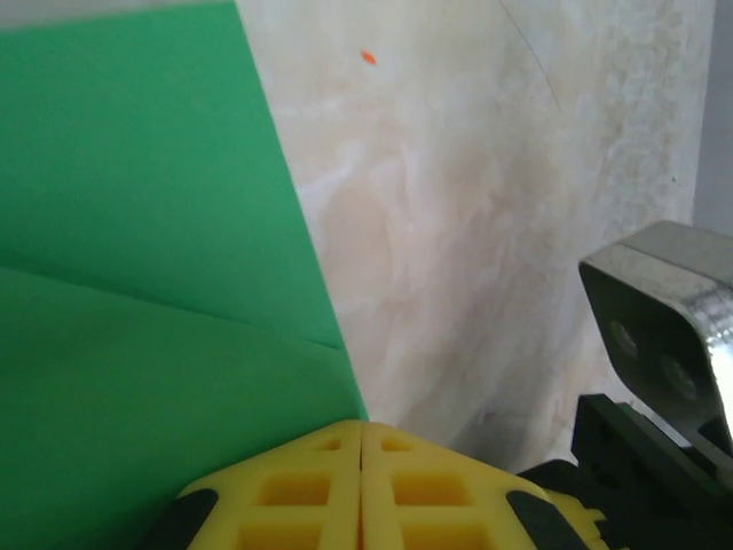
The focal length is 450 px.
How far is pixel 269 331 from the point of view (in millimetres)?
78

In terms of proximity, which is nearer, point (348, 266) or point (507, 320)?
point (348, 266)

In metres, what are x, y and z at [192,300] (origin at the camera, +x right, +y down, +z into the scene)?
(-0.025, 0.003, 0.067)

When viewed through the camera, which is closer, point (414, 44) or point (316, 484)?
point (316, 484)

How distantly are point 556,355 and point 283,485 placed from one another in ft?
0.519

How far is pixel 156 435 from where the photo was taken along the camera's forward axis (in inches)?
2.53

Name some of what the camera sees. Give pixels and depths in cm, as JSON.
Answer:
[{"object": "folded paper", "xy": [138, 287], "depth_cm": 6.1}]

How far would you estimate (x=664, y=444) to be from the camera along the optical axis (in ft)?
0.370

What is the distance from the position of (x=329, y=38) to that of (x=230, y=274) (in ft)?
0.150

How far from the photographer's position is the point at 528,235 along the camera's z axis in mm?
156

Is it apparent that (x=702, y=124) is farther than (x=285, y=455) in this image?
Yes

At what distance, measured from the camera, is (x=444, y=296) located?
12.1 centimetres

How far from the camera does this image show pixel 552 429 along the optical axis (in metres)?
0.206

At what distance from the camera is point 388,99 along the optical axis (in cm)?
9.4

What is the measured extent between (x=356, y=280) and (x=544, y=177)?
0.331 ft

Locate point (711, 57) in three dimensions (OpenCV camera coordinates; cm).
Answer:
(33.9, -21.2, 42.9)

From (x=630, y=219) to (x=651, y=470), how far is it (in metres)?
0.196

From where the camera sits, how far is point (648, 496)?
10.5cm
